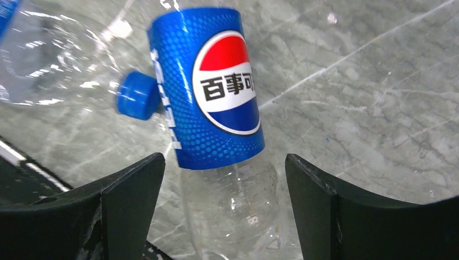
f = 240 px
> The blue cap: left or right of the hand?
left
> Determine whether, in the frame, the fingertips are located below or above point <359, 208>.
above
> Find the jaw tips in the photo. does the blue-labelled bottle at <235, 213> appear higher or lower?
lower
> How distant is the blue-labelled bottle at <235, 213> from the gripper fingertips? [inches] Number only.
2
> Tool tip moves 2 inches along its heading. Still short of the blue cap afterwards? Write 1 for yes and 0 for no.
0
